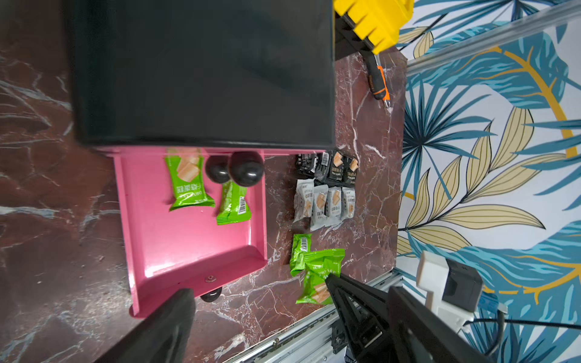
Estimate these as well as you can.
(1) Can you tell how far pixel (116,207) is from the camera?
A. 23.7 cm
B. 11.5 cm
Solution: A
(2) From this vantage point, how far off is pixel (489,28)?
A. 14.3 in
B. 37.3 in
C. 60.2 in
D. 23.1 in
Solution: D
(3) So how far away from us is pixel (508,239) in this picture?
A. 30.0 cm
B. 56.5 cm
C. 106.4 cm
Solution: B
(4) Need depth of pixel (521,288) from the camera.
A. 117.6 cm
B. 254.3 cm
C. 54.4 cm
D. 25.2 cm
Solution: C
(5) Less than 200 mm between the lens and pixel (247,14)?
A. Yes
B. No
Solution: A
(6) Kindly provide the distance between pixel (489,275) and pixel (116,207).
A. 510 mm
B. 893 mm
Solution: B
